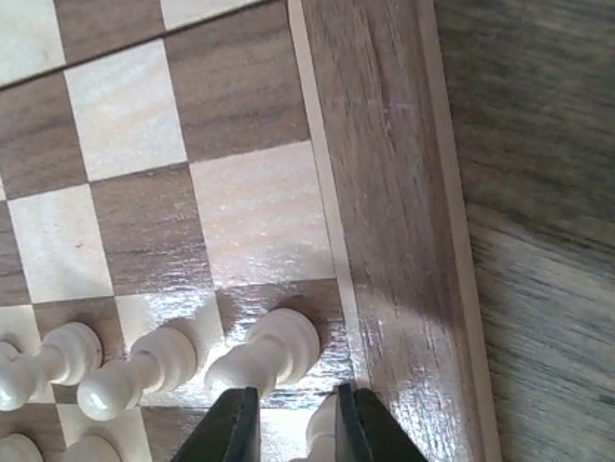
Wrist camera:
Query: Please tell me the depth of the surface at (238, 101) as seen from the camera.
Options: 0.123 m | 0.028 m | 0.059 m | 0.013 m
Result: 0.123 m
Query: What's the 3D distance the surface at (383, 245) to the surface at (114, 136)?
Options: 0.070 m | 0.122 m
Result: 0.070 m
Query: Can you tell me which is farther away, the surface at (297, 45) or the surface at (114, 136)?
Options: the surface at (297, 45) | the surface at (114, 136)
Result: the surface at (114, 136)
Query: From where this photo was taken, how far away is the surface at (383, 245)?
Options: 0.226 m | 0.117 m
Result: 0.117 m
Query: Out of the surface at (558, 14) and the surface at (61, 175), which one is the farther away?
Options: the surface at (61, 175) | the surface at (558, 14)
Result: the surface at (61, 175)
Query: I want to know how far the surface at (513, 285) is from the camera.
Options: 0.133 m | 0.068 m
Result: 0.133 m
